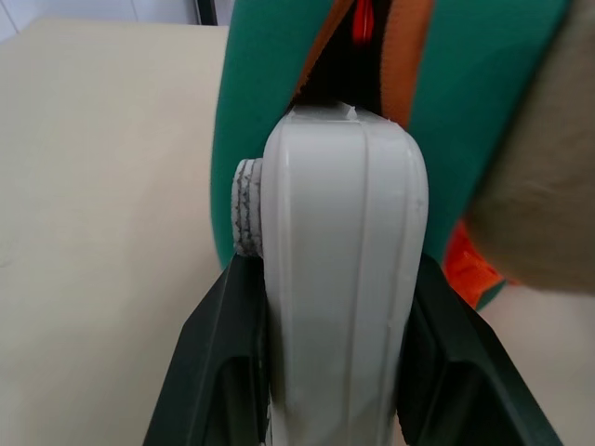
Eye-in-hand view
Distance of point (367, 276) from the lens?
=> About 6.0 cm
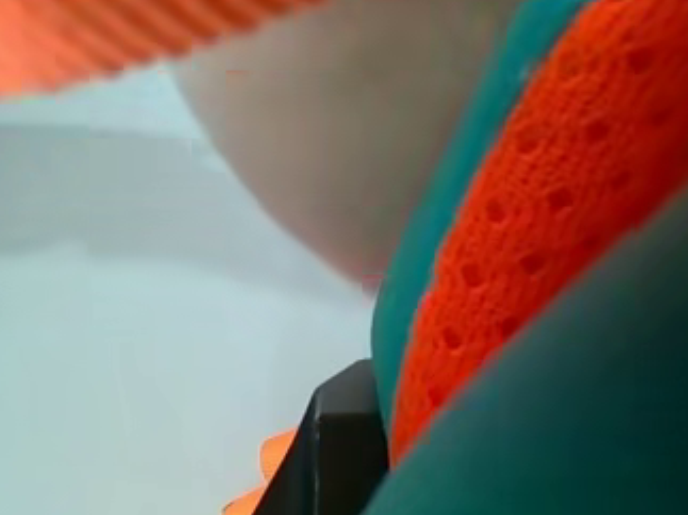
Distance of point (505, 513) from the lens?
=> About 6.3 cm
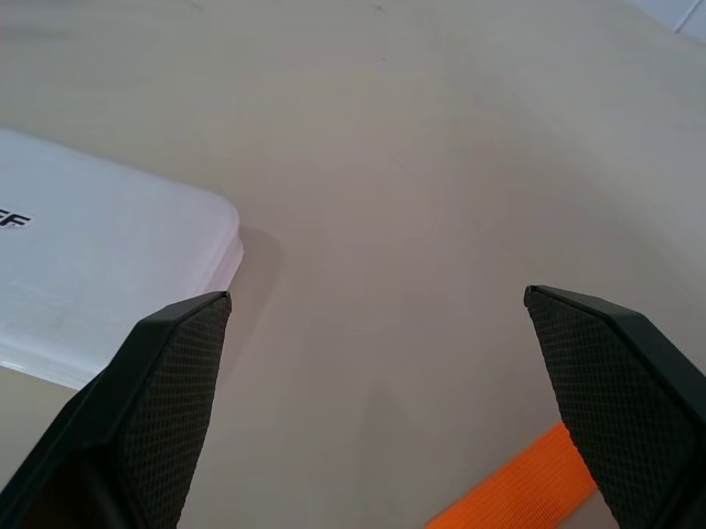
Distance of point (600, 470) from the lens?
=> About 7.3 cm
